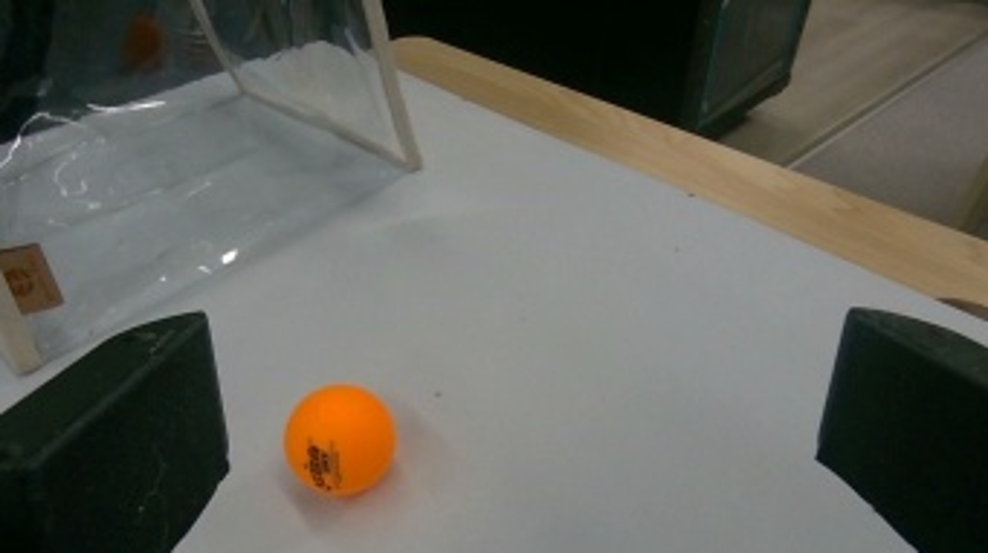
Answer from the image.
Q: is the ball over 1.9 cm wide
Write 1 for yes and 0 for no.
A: 1
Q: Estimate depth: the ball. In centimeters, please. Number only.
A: 21.4
